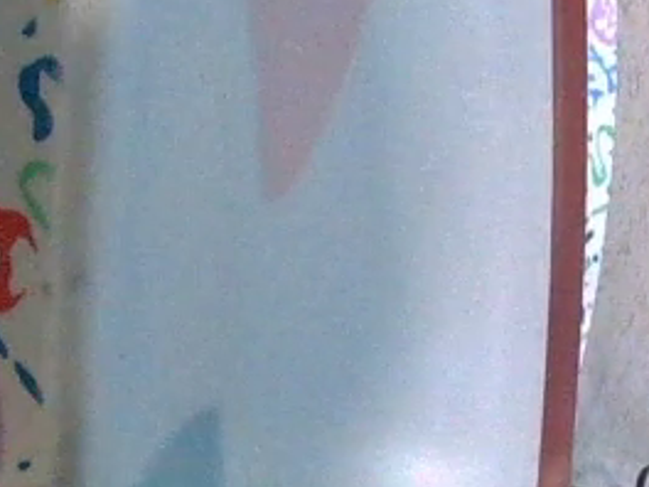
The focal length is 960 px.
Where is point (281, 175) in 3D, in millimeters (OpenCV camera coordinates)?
(-4, -6, 87)

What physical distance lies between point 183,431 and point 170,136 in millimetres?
21

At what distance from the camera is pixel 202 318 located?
0.244 feet

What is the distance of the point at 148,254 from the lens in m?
0.066

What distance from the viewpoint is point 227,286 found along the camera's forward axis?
0.255 ft

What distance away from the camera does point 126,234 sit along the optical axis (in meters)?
0.064

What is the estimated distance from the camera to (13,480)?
0.434ft

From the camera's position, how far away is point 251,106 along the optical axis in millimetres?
81

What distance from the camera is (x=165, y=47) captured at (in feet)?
0.221

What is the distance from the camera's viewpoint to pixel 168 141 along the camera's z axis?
0.068 m

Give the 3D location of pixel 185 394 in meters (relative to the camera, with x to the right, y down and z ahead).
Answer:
(-0.010, 0.011, 0.072)

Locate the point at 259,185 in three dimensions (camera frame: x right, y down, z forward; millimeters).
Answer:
(-5, -5, 83)

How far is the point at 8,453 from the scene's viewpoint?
131mm
